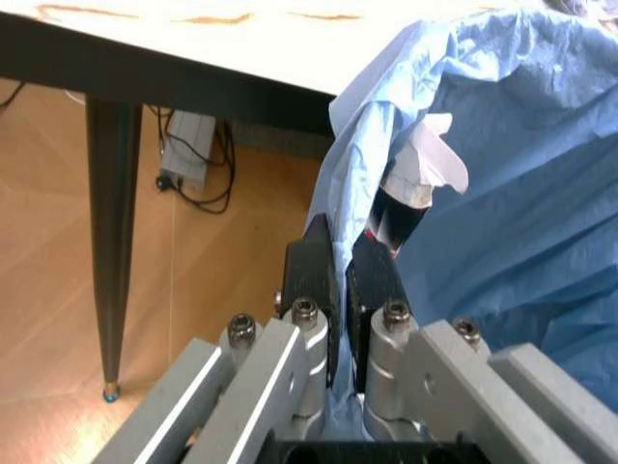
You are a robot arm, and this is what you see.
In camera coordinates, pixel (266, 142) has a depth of 119 cm.
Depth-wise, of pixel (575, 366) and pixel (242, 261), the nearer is pixel (575, 366).
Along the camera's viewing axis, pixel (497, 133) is 18 cm out.
